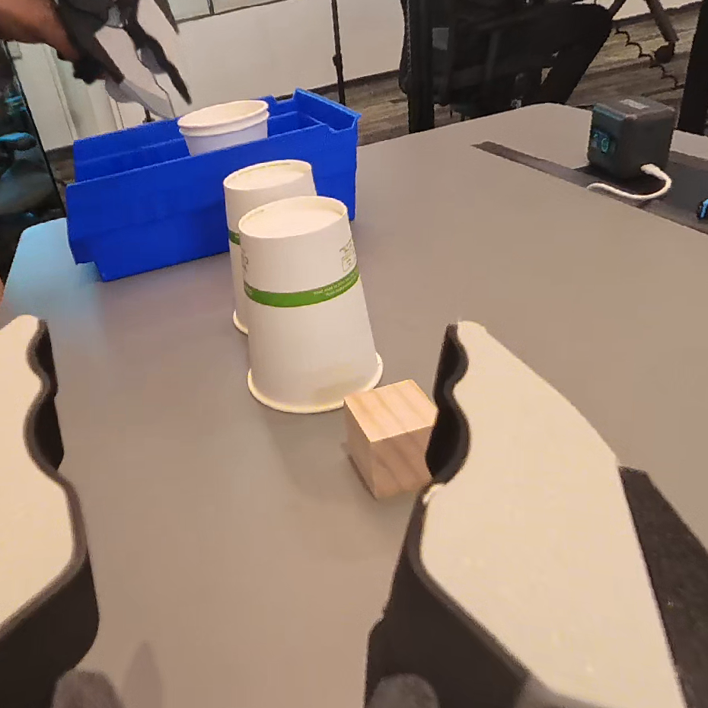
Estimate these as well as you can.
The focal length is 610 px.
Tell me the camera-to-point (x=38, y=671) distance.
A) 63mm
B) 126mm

A

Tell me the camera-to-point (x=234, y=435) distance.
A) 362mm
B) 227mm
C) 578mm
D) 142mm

A

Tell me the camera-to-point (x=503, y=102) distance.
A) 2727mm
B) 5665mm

A

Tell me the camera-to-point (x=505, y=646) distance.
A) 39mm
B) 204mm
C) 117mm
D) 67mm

D

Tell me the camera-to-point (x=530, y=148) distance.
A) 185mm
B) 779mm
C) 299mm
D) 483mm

B

